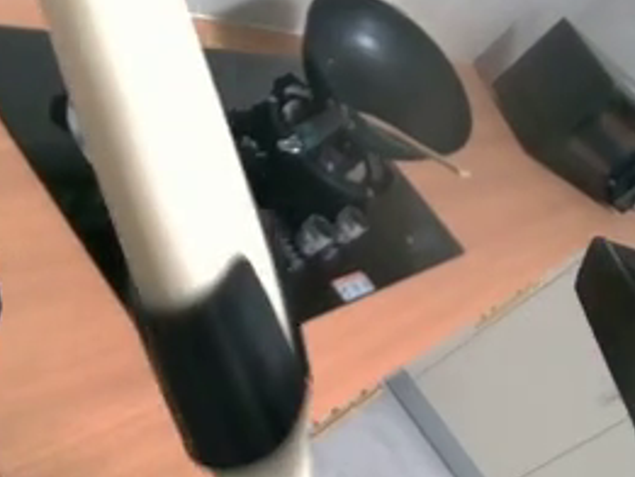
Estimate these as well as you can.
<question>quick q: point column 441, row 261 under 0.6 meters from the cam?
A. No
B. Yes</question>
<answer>A</answer>
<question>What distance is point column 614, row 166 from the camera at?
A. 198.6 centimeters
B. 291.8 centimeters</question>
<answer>A</answer>
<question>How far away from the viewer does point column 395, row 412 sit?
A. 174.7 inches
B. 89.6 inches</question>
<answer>B</answer>
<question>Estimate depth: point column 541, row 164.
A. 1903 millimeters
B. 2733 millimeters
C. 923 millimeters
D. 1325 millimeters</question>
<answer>A</answer>
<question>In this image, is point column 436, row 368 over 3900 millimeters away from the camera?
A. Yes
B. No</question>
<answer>B</answer>
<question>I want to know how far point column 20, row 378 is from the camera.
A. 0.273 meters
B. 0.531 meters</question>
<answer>B</answer>
